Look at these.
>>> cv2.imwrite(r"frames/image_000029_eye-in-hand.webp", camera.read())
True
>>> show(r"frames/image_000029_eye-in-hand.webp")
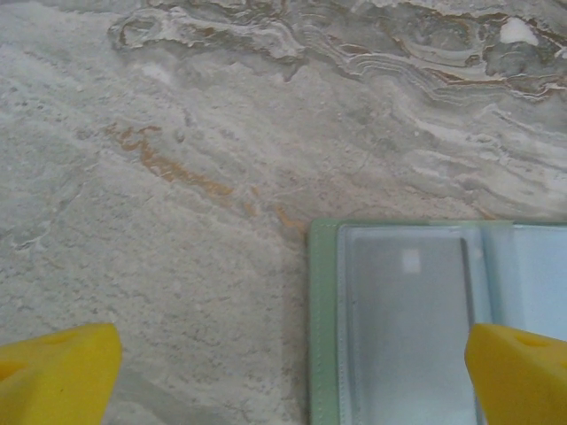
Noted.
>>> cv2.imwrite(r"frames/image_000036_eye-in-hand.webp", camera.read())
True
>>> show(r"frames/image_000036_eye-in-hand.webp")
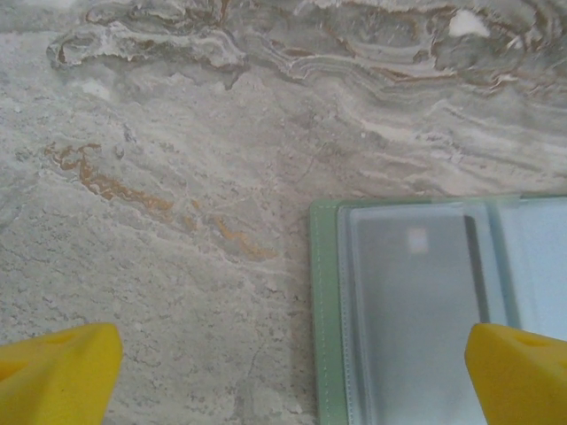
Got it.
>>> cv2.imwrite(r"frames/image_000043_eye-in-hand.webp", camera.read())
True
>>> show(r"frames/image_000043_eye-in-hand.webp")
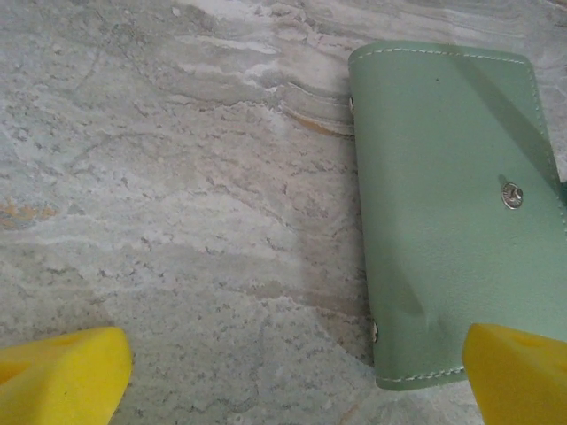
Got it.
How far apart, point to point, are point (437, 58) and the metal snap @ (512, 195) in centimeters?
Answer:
Approx. 5 cm.
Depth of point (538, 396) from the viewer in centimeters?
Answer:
Approx. 7 cm.
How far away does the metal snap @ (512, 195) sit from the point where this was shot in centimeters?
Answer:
Approx. 11 cm.
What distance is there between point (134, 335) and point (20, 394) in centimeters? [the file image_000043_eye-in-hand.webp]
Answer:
Approx. 4 cm.
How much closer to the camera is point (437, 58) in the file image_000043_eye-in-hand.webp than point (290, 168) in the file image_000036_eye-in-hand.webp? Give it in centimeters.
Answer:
6 cm.
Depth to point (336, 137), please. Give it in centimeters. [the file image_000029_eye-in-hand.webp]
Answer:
Approx. 18 cm.
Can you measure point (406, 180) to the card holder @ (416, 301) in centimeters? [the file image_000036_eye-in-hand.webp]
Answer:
Approx. 6 cm.
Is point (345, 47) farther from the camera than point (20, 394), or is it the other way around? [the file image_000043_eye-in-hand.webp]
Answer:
Point (345, 47).
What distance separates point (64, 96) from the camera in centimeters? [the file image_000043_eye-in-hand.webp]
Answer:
Approx. 10 cm.
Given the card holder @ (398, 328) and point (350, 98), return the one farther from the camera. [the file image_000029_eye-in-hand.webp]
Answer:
Point (350, 98).
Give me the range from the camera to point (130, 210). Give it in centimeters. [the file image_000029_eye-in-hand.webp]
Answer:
Approx. 17 cm.
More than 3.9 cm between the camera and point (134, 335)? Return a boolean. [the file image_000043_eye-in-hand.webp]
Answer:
True
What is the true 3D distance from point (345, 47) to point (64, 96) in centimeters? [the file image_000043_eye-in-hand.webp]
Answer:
Approx. 9 cm.
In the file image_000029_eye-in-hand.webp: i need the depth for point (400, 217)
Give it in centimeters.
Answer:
Approx. 17 cm.
